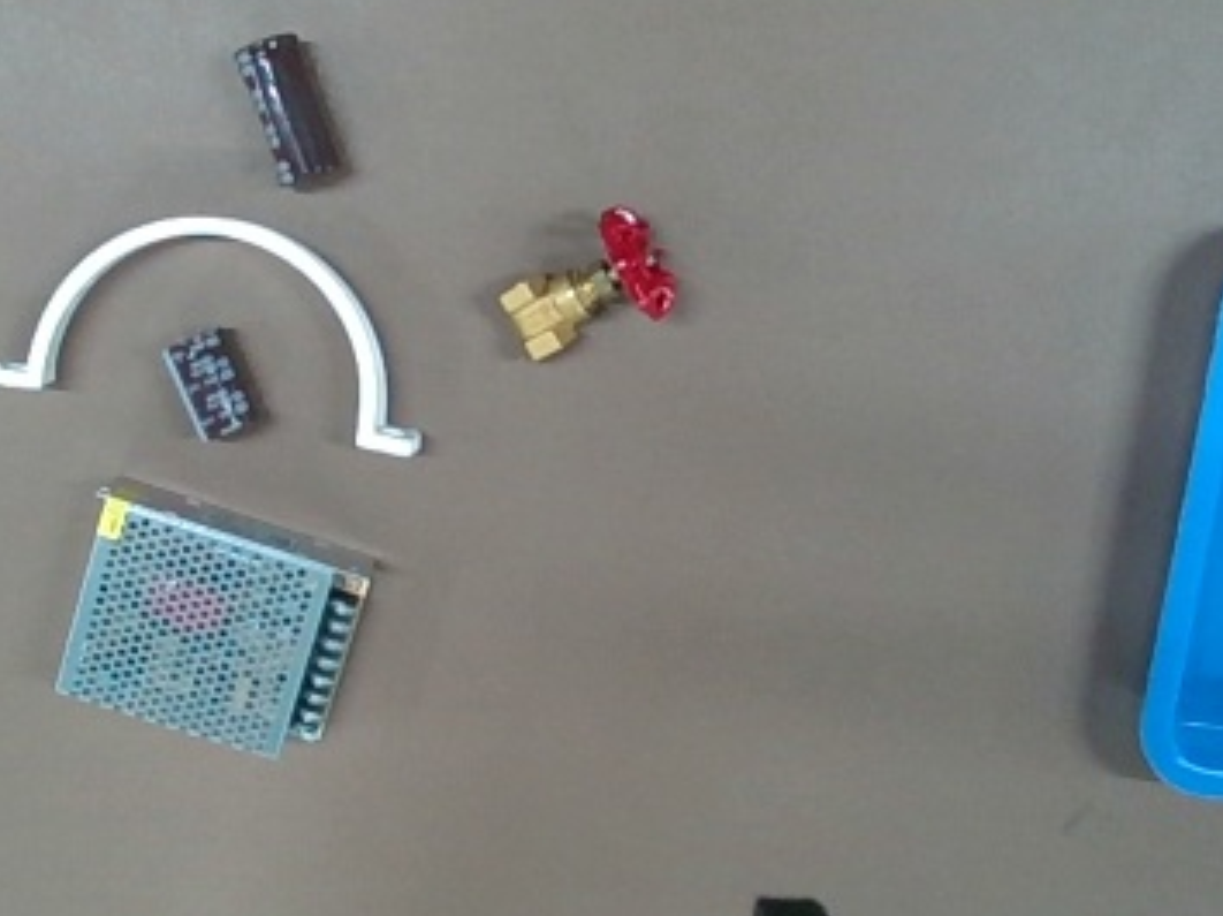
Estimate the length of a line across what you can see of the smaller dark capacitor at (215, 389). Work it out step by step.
Actual span: about 5.1 cm
Edges: (193, 332), (235, 438)
Span in pixels = sqrt((235 - 193)^2 + (438 - 332)^2) = 114 px
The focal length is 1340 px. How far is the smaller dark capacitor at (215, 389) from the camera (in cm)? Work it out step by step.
Depth = focal length * actual span / span in pixels = 1340 * 5.1 / 114 = 59.9 cm
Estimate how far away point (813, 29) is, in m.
0.589
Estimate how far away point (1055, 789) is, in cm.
65.2
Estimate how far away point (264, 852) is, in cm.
67.6
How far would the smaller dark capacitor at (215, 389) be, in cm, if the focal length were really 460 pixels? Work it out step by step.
Depth = focal length * actual span / span in pixels = 460 * 5.1 / 114 = 20.6 cm
